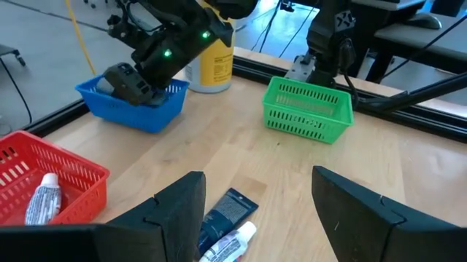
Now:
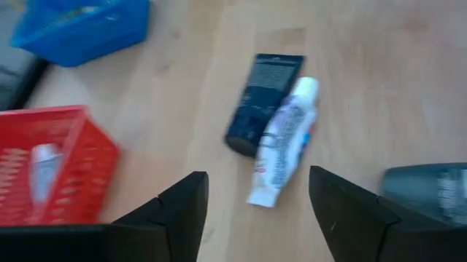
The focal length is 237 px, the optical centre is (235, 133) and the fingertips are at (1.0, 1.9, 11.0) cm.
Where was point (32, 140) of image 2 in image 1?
[48, 166]
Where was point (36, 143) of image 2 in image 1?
[50, 171]
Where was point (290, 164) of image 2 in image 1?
out of view
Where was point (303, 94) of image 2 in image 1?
[243, 232]
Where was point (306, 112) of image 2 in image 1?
[239, 245]
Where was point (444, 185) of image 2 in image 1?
out of view
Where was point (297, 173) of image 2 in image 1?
out of view
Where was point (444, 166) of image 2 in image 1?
out of view
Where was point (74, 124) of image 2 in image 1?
[96, 182]
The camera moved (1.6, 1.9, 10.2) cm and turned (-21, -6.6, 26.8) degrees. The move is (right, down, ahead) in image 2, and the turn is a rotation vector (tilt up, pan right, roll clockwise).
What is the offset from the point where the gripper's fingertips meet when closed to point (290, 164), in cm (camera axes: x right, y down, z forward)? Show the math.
In image 1: out of view, so can't triangulate
Depth ~ 15.6 cm
Right of the camera = (x - centre x) * depth / focal length = (290 - 235) * 15.6 / 237 = 3.6 cm
Down from the camera = (y - centre y) * depth / focal length = (164 - 133) * 15.6 / 237 = 2.0 cm
From the fingertips = (right, down, depth) - fingertips = (3.6, 2.0, 15.6) - (1.0, 1.9, 11.0) = (2.6, 0.1, 4.6) cm
Between the fingers? no
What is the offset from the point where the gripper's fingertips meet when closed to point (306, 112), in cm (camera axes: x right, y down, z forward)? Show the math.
In image 1: (239, 245)
Lens distortion: small
Corrected for the turn = (239, 245) rotated by (21, 6.6, -26.8) degrees = (292, 136)
Parallax in y = 136 - 112 = 24 px
Pixels from centre = 136 - 133 = 3 px
Depth = (focal length * move down - pixels from centre * move ahead) / parallax = (237 * 1.9 - 3 * 10.2) / 24 = (450.3 - 30.6) / 24 = 419.7 / 24 = 17.5 cm
Right of the camera = (x - centre x) * depth / focal length = (306 - 235) * 17.5 / 237 = 5.2 cm
Down from the camera = (y - centre y) * depth / focal length = (112 - 133) * 17.5 / 237 = -1.6 cm
From the fingertips = (right, down, depth) - fingertips = (5.2, -1.6, 17.5) - (1.0, 1.9, 11.0) = (4.2, -3.5, 6.5) cm
Between the fingers? no
